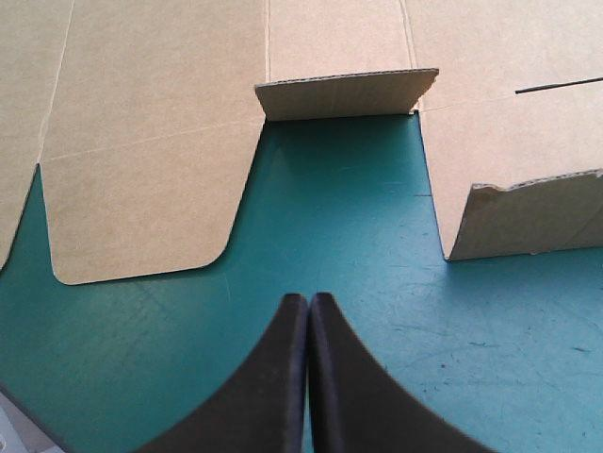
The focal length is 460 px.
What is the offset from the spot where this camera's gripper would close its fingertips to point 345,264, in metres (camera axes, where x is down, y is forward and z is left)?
(0.003, 0.150, -0.025)

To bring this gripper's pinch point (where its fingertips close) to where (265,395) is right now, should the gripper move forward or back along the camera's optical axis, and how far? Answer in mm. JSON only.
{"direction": "back", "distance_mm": 48}

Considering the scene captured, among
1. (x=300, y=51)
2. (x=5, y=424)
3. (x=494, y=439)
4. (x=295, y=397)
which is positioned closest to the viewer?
(x=295, y=397)

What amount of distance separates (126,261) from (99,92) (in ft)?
0.47

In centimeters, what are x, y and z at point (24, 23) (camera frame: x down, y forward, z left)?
(-15.7, 40.7, 23.9)

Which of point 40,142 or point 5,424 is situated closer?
point 5,424

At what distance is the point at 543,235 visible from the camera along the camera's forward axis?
229 mm

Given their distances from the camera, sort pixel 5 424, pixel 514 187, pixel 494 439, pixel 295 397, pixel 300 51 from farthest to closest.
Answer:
pixel 300 51 > pixel 5 424 > pixel 494 439 > pixel 514 187 > pixel 295 397

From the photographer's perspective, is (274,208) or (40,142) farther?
(40,142)

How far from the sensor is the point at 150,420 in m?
0.26

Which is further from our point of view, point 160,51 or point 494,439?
point 160,51

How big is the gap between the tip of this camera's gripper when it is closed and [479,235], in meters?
0.13

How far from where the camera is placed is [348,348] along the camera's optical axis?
90 mm

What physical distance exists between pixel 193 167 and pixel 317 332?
238 mm

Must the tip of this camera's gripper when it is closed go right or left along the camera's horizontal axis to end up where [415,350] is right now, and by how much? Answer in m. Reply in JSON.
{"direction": "right", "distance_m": 0.059}

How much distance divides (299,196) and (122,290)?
124 mm

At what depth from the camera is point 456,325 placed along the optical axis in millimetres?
249

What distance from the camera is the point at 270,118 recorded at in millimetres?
308

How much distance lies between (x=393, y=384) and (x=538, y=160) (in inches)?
9.49

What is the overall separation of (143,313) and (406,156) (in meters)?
0.19

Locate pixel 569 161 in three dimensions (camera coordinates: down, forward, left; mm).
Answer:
(-25, 274, -157)

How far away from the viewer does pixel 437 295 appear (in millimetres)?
256

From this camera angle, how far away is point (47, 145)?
34.7 cm

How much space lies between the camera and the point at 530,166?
27.7cm

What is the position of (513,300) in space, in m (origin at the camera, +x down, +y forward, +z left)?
(0.051, 0.249, -0.113)

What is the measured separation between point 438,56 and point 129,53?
0.24m

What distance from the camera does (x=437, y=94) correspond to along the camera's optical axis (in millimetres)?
308
